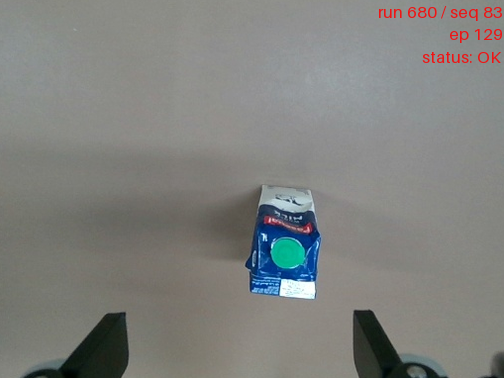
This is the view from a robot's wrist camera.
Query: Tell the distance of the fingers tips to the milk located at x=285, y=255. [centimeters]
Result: 23.6 cm
